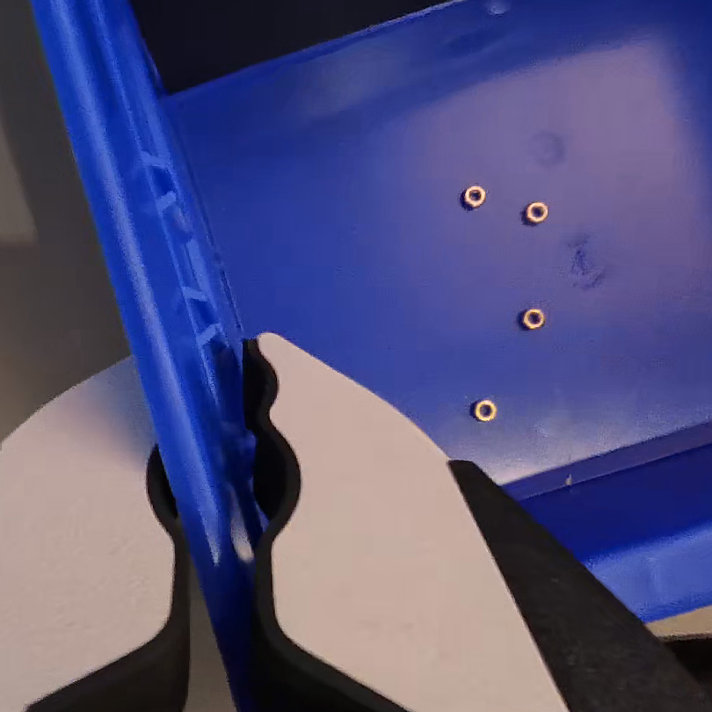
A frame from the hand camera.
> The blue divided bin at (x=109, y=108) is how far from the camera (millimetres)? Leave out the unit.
102
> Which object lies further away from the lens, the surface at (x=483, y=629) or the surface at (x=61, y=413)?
surface at (x=61, y=413)
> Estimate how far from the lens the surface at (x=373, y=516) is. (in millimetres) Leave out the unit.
87
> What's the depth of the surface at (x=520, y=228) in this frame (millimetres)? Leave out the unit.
200
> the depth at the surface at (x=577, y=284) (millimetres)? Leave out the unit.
201
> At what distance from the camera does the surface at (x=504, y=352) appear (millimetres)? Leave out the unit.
197
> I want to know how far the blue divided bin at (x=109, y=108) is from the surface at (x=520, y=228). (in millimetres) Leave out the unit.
126
